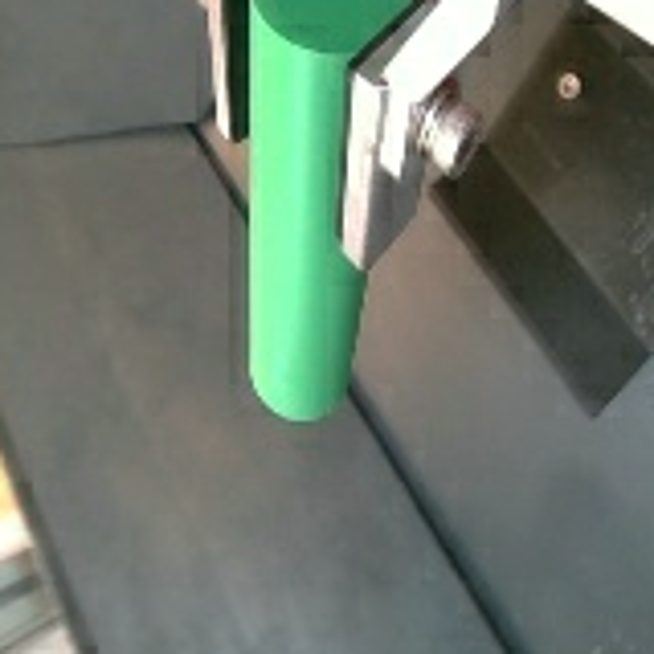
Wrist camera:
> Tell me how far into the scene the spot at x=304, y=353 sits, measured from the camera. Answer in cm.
17.3cm
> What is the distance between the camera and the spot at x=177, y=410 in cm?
42.2cm
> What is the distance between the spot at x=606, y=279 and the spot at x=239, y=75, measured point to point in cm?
24.9cm
